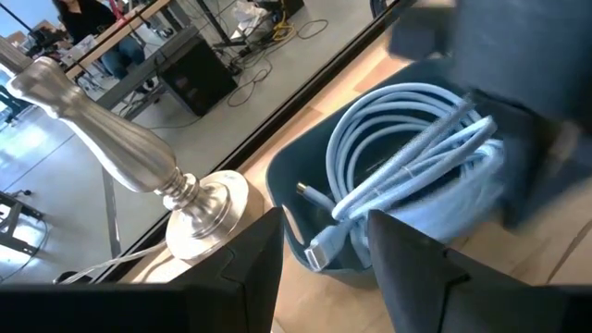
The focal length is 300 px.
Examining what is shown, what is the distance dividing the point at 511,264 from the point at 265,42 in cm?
318.6

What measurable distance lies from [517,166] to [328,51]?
94.44 inches

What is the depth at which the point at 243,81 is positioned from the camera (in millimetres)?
2721

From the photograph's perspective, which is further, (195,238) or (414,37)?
(195,238)

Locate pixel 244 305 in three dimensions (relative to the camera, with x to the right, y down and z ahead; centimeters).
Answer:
(-1.1, 2.7, 6.0)

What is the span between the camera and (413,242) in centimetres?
7.7

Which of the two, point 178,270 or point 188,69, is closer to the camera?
point 178,270

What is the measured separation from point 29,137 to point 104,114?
550.4cm

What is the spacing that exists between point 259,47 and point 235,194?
2977 millimetres

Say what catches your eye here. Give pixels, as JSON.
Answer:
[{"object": "coil", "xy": [416, 157]}]

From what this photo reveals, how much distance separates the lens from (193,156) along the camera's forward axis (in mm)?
2310

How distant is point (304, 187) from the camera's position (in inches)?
11.52

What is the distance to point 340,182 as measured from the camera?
270 millimetres

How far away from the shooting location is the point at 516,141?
0.14 m

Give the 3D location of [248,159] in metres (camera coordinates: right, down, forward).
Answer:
(-0.076, -0.015, 0.453)

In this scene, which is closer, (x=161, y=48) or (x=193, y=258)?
(x=193, y=258)

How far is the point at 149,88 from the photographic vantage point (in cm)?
304.7

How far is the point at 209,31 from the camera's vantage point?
127.18 inches
